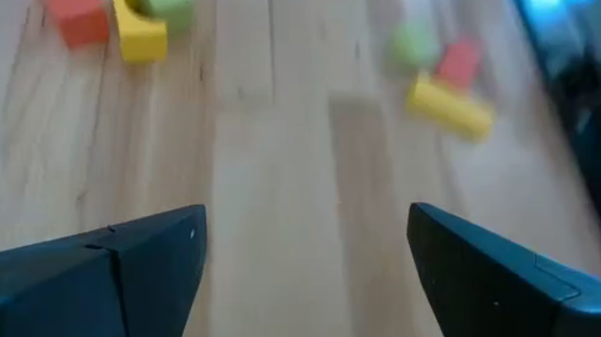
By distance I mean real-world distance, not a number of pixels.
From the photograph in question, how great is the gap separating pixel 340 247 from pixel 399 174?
79 millimetres

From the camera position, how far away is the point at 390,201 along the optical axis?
302 mm

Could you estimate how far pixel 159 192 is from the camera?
24.9 centimetres

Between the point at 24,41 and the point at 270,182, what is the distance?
0.191m

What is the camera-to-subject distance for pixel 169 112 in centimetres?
27.0

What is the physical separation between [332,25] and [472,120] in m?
0.142

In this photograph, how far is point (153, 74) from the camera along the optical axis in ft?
0.909

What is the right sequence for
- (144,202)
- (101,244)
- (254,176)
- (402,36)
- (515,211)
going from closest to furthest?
(101,244) < (144,202) < (254,176) < (515,211) < (402,36)

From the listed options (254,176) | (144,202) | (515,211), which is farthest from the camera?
(515,211)

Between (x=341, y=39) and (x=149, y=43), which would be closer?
(x=149, y=43)

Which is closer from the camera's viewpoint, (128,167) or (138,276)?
(138,276)

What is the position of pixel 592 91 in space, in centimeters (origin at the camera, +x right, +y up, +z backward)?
(25.2, 6.7, -36.3)

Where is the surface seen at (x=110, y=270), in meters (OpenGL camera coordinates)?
(-0.029, -0.015, -0.060)

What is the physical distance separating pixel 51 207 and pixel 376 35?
0.952ft

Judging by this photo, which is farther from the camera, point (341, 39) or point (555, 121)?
point (555, 121)

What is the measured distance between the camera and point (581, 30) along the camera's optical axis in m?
0.424

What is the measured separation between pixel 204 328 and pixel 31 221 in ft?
0.378

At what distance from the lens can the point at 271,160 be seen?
283mm

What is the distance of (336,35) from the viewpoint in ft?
1.139

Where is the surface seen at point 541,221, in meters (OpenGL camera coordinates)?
(0.195, -0.043, -0.342)

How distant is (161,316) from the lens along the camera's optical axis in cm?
7.5

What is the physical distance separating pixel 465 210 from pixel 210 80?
21.7 centimetres

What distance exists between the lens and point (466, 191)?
1.080 ft
